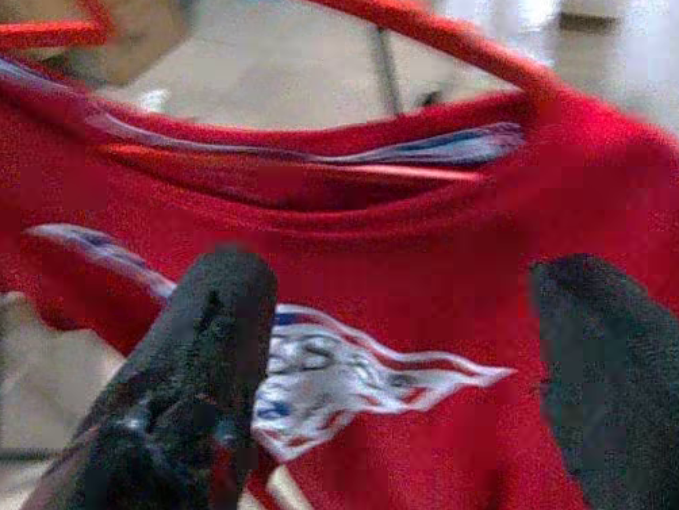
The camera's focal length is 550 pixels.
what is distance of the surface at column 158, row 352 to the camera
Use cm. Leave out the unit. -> 6.8
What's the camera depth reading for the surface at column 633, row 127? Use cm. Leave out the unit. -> 16.3
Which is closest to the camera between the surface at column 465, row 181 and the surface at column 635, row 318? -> surface at column 635, row 318
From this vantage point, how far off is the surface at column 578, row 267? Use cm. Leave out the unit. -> 8.9
